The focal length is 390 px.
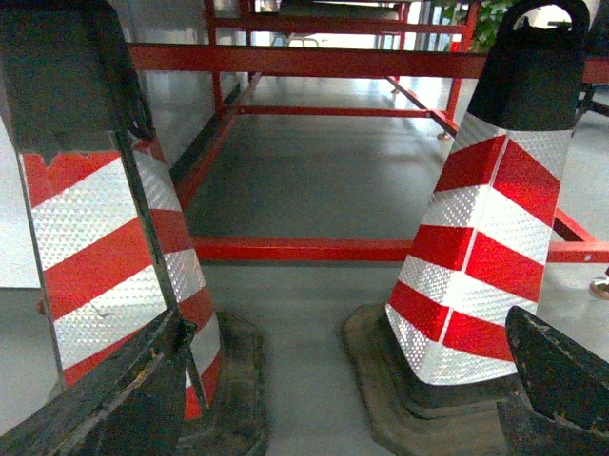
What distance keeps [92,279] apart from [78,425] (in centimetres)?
41.2

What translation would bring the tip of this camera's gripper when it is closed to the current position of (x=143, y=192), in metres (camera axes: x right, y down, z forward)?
(-0.189, -0.070, 0.309)

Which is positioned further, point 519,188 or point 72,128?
point 519,188

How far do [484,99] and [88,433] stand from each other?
1.787 feet

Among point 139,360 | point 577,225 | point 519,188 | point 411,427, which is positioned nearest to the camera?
point 139,360

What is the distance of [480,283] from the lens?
543mm

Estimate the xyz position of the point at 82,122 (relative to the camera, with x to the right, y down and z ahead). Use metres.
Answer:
(-0.214, -0.108, 0.357)

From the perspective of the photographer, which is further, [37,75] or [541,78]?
[541,78]

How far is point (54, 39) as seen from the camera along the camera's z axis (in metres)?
0.327

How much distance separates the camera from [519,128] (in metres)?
0.460

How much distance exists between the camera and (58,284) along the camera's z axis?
42.1 cm

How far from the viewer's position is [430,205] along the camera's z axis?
61.3 cm

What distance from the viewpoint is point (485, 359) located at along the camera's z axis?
1.987ft

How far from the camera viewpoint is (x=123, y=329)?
1.484 feet

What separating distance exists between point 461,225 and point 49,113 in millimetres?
488

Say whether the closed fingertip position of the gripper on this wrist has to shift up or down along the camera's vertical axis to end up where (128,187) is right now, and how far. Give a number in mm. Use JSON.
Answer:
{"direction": "up", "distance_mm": 74}

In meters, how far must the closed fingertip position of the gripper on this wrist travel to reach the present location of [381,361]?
0.683

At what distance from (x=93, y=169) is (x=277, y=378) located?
500 millimetres

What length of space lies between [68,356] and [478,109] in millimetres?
597

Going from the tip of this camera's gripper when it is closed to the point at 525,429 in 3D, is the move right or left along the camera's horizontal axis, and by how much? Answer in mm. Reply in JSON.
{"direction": "right", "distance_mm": 47}

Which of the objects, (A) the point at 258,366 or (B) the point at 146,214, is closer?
(B) the point at 146,214

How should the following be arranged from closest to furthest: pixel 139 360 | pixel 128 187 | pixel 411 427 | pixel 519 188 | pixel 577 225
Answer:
pixel 139 360, pixel 128 187, pixel 519 188, pixel 411 427, pixel 577 225

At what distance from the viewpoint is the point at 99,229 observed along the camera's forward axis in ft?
1.329

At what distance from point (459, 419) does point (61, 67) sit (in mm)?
708

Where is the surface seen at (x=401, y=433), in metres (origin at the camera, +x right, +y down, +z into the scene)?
(0.141, 0.317, 0.614)

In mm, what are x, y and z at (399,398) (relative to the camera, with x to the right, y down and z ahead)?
(149, 280, 663)

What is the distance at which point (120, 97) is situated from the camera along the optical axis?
14.13 inches
